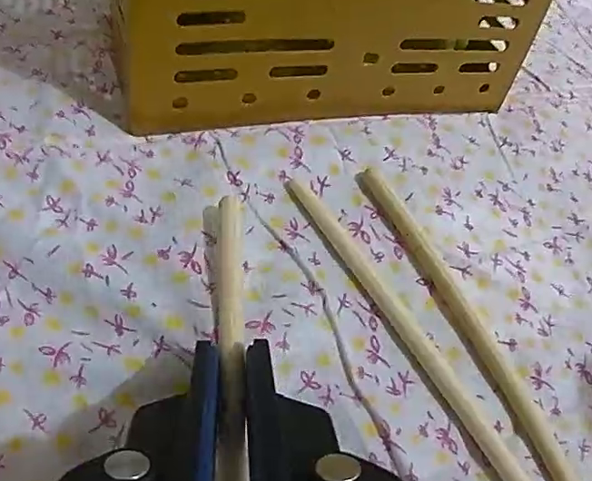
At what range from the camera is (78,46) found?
0.186 metres

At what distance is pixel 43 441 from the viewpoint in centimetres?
11.4

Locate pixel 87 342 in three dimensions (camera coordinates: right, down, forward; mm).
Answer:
(-51, 25, 130)

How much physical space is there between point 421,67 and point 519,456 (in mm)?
130

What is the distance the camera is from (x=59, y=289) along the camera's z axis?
5.34 inches

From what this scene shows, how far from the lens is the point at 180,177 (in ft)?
0.536

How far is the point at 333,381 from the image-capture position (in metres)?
0.139

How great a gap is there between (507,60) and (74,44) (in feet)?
0.536

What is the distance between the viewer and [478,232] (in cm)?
17.8

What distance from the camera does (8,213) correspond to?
0.143 metres

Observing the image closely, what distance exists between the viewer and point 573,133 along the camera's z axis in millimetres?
222

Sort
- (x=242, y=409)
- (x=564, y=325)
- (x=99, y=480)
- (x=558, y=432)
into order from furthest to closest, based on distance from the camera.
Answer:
1. (x=564, y=325)
2. (x=558, y=432)
3. (x=242, y=409)
4. (x=99, y=480)

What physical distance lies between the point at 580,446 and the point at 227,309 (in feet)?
0.362

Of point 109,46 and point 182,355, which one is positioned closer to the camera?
point 182,355

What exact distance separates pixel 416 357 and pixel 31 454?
0.101 meters

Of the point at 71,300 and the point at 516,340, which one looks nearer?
the point at 71,300

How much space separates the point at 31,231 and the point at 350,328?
0.091 metres

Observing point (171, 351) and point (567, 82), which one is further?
point (567, 82)

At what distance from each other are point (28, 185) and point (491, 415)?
5.76 inches

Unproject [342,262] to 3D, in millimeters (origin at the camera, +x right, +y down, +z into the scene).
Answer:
(13, 6, 160)

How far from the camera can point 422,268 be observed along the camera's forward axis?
16.5 cm

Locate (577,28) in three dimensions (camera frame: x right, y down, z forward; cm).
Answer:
(17.1, -12.2, 28.6)

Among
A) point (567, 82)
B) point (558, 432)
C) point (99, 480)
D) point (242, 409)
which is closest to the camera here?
point (99, 480)
